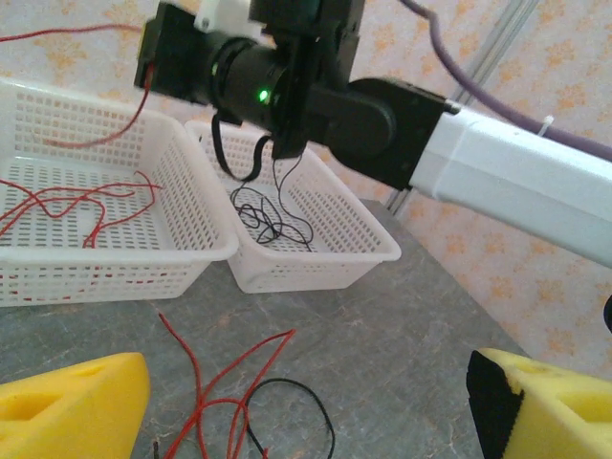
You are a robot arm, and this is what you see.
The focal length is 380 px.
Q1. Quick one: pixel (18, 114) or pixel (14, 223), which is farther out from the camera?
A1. pixel (18, 114)

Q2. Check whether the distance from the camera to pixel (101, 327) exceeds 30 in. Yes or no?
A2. no

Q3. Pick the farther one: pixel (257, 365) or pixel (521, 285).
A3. pixel (521, 285)

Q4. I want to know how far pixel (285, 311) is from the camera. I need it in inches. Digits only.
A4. 20.1

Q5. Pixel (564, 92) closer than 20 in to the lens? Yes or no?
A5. no

